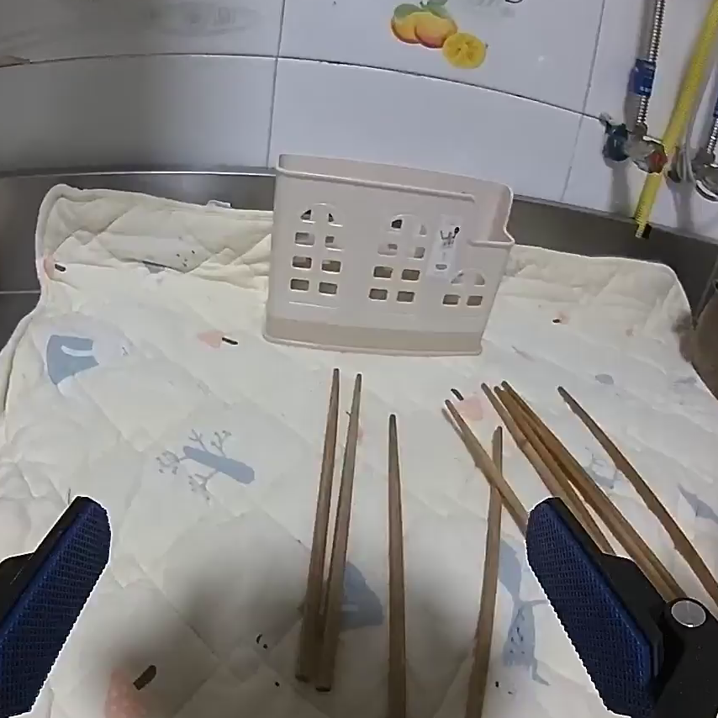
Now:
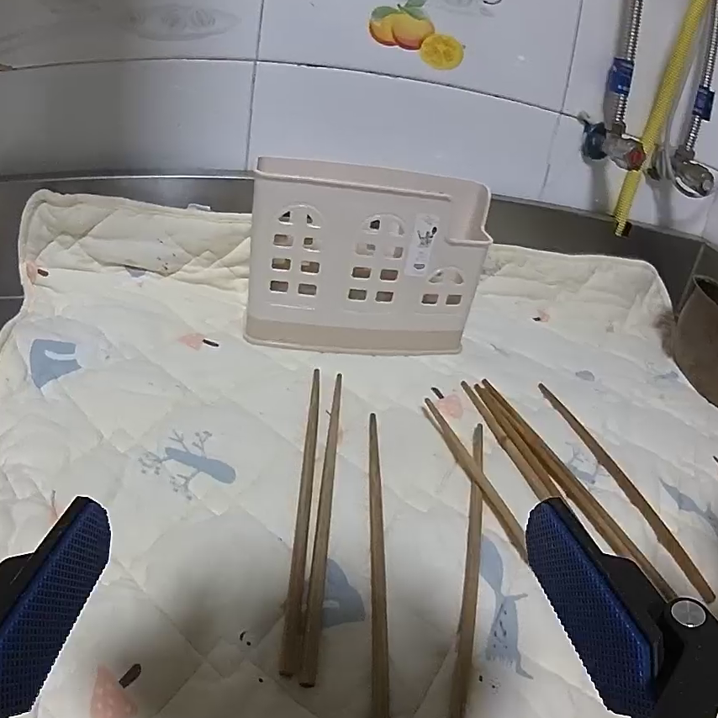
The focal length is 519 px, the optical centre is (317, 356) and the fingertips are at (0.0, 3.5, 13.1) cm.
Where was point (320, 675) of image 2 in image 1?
[337, 679]
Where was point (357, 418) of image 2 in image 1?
[377, 419]
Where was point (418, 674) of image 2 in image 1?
[435, 680]
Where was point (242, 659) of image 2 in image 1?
[259, 663]
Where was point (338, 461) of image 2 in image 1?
[357, 464]
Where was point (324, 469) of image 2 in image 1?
[343, 471]
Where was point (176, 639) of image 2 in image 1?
[193, 641]
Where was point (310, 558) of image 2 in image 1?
[329, 560]
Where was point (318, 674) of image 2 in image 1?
[334, 678]
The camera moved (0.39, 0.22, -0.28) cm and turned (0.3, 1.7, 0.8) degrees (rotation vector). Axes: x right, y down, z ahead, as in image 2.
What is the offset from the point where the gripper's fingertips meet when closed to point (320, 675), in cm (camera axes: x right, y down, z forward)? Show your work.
Match in image 1: (337, 679)
Lens distortion: too large to triangulate
Estimated depth ≈ 20.2 cm
Right of the camera ≈ 0.1 cm
Down from the camera ≈ 14.4 cm
From the fingertips = (right, down, depth) - fingertips = (0.1, 14.4, 20.2) - (0.0, 3.5, 13.1) = (0.1, 10.9, 7.1) cm
Between the fingers? no
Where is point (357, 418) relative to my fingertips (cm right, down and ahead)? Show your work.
Match in image 1: (377, 419)
Lens distortion: small
Without the rotation = (377, 419) rotated by (-0.3, -1.7, -0.8) degrees = (362, 421)
Parallax in x = 362 - 357 = 5 px, too small to triangulate
Estimated depth ≈ 36.3 cm
Right of the camera = (x - centre x) × depth / focal length = (357 - 317) × 36.3 / 519 = 2.8 cm
Down from the camera = (y - centre y) × depth / focal length = (418 - 356) × 36.3 / 519 = 4.3 cm
From the fingertips = (right, down, depth) - fingertips = (2.8, 4.3, 36.3) - (0.0, 3.5, 13.1) = (2.8, 0.8, 23.2) cm
Between the fingers? no
